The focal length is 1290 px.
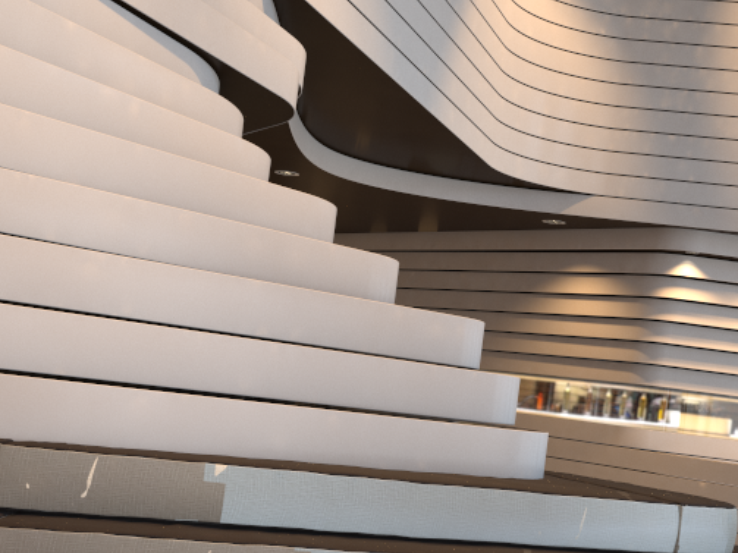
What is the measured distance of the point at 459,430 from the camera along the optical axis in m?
4.14

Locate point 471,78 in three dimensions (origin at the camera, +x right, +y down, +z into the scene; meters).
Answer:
(0.69, -1.34, 8.97)

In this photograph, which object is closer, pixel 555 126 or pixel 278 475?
pixel 278 475

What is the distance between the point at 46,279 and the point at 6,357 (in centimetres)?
24

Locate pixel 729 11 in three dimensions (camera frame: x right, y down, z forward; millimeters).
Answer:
(2813, -2066, 10481)

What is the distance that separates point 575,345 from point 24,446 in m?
8.69

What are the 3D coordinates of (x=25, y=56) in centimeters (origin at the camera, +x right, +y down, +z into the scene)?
(-98, -62, 367)

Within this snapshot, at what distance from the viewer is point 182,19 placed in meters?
4.76

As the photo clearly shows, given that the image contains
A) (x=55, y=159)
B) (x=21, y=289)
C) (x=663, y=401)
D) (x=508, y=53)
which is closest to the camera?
(x=21, y=289)

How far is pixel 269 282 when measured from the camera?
12.9 ft

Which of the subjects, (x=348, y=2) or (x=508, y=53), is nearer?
(x=348, y=2)

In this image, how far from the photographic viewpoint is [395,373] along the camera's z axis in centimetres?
415

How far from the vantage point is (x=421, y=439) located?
404 cm

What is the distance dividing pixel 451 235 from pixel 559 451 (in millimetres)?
2286

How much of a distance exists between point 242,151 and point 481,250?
7633mm

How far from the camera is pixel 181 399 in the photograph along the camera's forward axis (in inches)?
138

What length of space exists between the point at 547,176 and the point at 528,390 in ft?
8.96

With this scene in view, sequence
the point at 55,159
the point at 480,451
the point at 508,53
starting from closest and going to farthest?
the point at 55,159 → the point at 480,451 → the point at 508,53

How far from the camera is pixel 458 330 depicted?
4455 mm

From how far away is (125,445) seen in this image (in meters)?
3.42

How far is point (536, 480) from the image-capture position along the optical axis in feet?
14.2

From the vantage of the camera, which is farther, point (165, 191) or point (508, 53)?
point (508, 53)

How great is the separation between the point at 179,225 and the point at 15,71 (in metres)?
0.64
